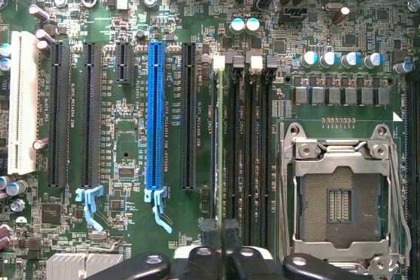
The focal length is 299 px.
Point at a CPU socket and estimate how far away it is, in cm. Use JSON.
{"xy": [340, 196], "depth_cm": 18.7}
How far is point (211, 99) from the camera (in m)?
0.192
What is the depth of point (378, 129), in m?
0.190
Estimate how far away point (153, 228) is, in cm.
18.9
